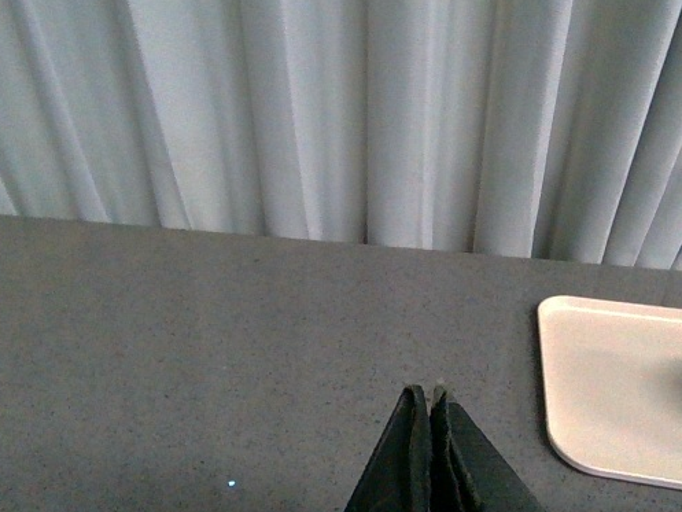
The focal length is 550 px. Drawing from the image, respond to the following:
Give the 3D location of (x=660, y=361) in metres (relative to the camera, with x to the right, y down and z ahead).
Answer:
(0.291, 0.096, 0.475)

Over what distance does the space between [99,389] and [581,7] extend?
557 mm

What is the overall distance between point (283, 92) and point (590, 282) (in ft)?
1.301

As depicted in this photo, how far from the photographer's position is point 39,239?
2.345 feet

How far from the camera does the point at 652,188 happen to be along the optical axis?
565 mm

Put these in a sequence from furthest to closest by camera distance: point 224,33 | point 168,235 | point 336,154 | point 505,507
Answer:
1. point 168,235
2. point 336,154
3. point 224,33
4. point 505,507

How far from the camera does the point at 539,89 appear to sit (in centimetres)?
53.7

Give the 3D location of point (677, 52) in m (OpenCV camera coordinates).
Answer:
(0.309, -0.187, 0.493)

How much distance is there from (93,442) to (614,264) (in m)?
0.575

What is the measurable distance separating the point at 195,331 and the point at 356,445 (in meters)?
0.212

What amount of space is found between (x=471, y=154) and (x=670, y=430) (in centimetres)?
36.0

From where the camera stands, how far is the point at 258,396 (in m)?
0.446

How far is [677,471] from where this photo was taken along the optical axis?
14.31 inches

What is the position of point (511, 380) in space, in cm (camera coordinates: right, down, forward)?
(14.6, 10.7, 45.7)

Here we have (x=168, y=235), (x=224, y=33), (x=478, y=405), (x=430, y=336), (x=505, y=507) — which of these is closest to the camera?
(x=505, y=507)

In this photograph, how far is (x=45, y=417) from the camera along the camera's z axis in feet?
1.410

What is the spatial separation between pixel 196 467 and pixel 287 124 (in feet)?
1.223

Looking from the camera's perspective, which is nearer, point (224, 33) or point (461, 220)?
point (224, 33)

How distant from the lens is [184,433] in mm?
412

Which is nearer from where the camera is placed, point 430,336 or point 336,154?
point 430,336

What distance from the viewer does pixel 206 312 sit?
21.98 inches

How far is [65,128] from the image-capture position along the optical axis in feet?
2.170

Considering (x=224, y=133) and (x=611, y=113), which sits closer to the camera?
(x=611, y=113)
